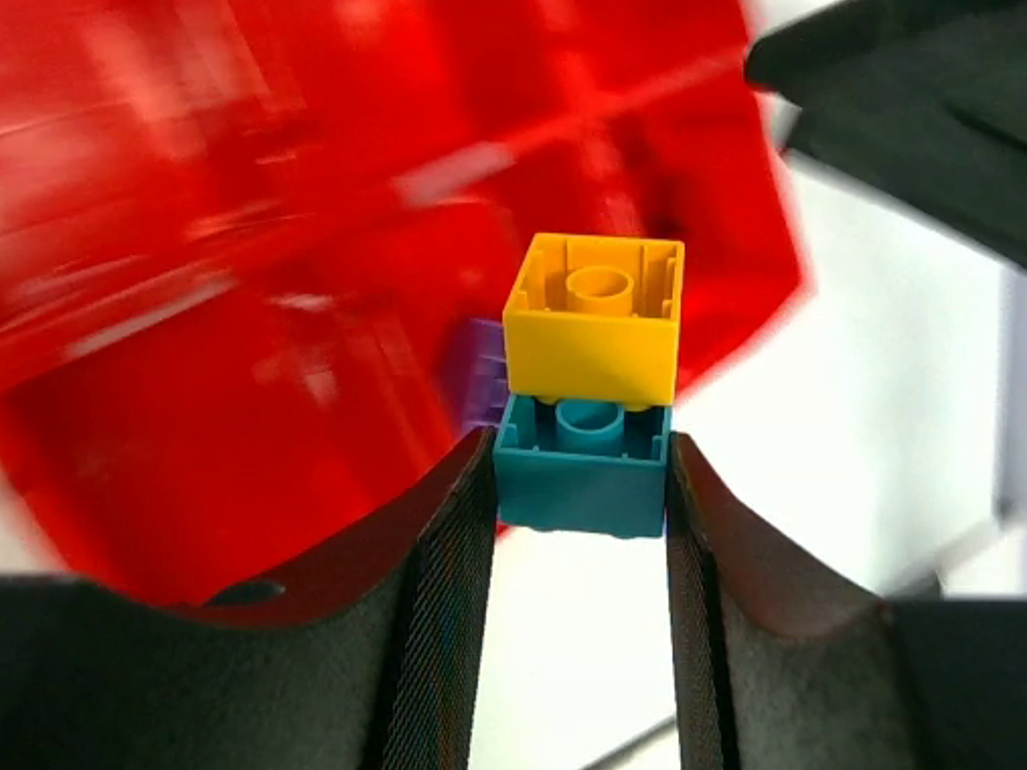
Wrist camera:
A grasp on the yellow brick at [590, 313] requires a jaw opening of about 3 cm.
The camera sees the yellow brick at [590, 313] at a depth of 15 cm.
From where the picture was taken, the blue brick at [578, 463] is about 14 cm away.
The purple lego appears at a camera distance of 35 cm.
